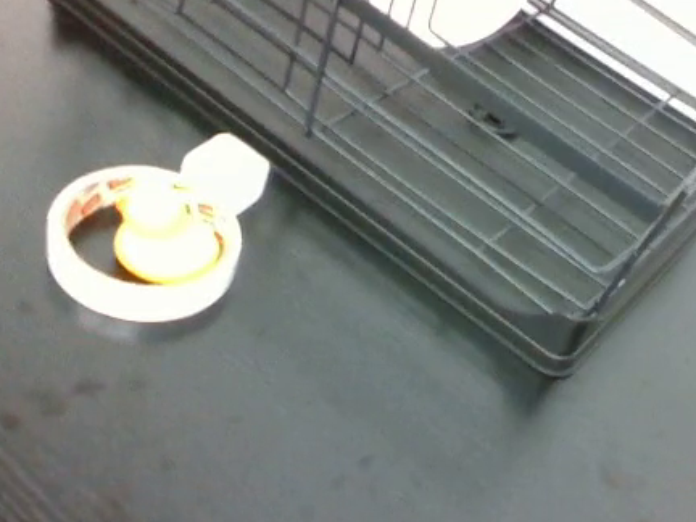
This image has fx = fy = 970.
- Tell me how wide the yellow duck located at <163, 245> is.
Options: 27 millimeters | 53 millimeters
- 53 millimeters
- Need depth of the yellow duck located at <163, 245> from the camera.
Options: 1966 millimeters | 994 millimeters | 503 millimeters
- 503 millimeters
